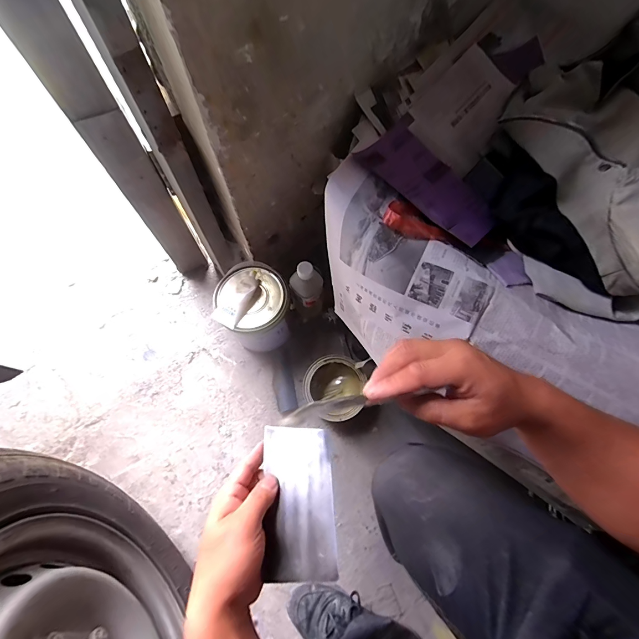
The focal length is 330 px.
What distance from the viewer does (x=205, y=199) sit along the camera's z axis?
62.9cm

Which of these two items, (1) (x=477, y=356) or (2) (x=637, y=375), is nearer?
(1) (x=477, y=356)

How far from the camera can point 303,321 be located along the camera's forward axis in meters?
0.836

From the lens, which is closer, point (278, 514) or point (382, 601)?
point (278, 514)

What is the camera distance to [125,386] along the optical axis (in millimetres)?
790

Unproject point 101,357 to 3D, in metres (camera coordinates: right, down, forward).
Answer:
(-0.549, 0.097, 0.824)

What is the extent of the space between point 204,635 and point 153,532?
1.441ft

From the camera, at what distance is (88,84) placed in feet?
1.528

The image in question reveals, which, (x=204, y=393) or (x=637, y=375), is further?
(x=204, y=393)

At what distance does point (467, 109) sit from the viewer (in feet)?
1.862

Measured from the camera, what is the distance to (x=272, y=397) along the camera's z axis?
77.1cm

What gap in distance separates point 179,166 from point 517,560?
2.307 ft

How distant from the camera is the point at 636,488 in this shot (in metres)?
0.277

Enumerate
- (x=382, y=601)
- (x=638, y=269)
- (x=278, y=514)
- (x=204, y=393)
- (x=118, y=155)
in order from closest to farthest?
(x=278, y=514) < (x=638, y=269) < (x=118, y=155) < (x=382, y=601) < (x=204, y=393)

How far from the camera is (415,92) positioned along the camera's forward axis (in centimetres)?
56.5

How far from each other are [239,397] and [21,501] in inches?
16.33

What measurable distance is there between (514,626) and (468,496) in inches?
4.74

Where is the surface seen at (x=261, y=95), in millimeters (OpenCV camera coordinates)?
(-80, -308, 451)

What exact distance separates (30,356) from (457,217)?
1.017 meters

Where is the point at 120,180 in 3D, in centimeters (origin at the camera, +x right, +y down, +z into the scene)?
(-36.9, -25.9, 60.9)

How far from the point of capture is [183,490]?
70.5cm

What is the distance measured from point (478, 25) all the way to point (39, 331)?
3.917ft

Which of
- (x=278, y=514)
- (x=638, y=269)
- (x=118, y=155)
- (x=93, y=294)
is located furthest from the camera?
(x=93, y=294)
